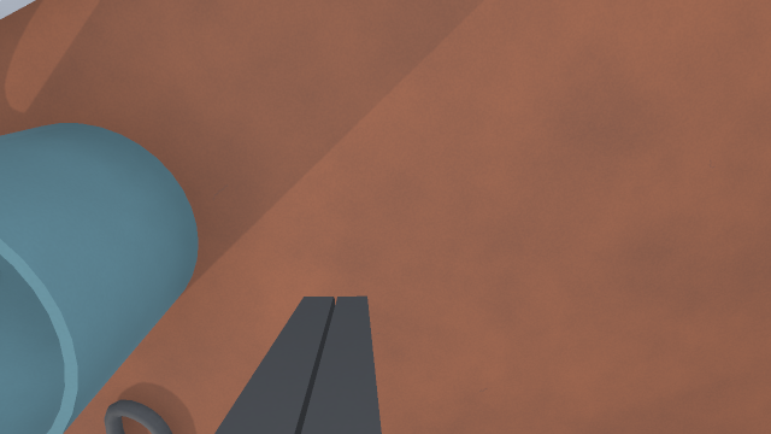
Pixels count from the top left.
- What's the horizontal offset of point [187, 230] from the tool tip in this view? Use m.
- left 0.06 m
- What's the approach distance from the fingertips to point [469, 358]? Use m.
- approximately 0.08 m
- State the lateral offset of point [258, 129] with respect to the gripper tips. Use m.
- left 0.04 m
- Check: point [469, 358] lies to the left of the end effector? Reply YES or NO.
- NO
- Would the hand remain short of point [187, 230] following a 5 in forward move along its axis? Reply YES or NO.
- NO
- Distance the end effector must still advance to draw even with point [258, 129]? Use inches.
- approximately 3 in
